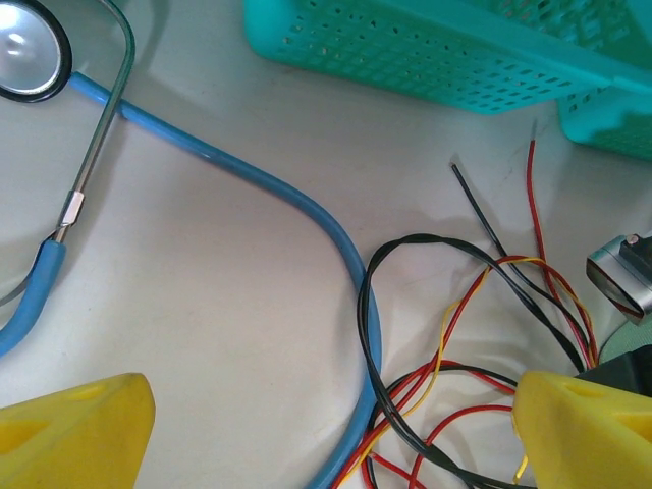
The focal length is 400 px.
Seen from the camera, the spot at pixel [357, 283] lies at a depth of 23.4 cm.
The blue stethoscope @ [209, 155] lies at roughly 21.6 cm from the camera.
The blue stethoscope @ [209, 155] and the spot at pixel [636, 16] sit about 26.3 cm from each other.
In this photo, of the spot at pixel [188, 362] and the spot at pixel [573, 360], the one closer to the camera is the spot at pixel [188, 362].
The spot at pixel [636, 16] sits 23.7 cm from the camera.
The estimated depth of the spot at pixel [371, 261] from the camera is 24.3 cm.
